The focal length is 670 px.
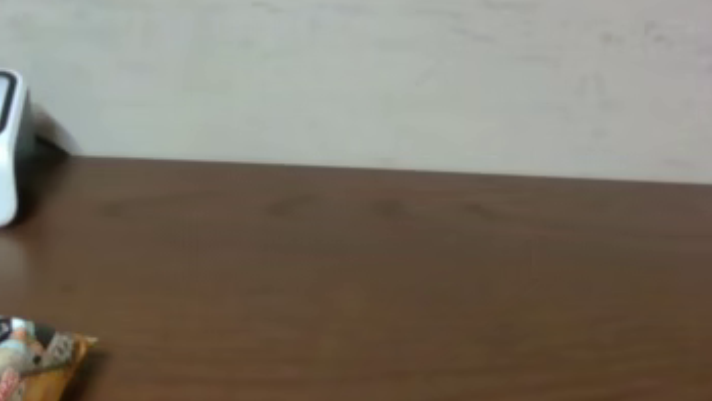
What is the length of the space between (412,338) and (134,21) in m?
0.335

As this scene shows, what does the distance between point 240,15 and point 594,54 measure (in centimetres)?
28.4

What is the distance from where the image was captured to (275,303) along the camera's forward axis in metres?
0.404

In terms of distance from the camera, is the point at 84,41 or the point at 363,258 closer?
the point at 363,258

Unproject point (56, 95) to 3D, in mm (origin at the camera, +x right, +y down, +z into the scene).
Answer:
(-253, -89, 543)

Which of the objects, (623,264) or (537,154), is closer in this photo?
(623,264)

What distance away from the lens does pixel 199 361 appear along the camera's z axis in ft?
1.150

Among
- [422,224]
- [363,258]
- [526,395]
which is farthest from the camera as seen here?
[422,224]

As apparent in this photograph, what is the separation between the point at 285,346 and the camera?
0.369 m

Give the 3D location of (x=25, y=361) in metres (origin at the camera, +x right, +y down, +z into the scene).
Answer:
(-0.142, 0.069, 0.266)

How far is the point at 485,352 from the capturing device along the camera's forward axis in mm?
383

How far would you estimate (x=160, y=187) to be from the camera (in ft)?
1.741

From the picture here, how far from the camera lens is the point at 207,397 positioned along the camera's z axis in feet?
1.069

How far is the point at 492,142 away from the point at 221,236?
0.255m

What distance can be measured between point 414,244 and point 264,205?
0.120 m

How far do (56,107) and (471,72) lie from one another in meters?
0.348

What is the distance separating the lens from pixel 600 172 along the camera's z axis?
612 millimetres

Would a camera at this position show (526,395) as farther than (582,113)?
No

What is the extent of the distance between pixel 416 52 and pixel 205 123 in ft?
0.602

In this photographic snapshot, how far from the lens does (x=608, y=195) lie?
59.3cm

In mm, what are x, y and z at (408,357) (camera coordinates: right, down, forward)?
(29, 88, 374)

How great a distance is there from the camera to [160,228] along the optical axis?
0.473 meters

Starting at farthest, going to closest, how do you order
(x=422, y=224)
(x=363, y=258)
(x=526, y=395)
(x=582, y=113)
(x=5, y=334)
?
(x=582, y=113)
(x=422, y=224)
(x=363, y=258)
(x=526, y=395)
(x=5, y=334)
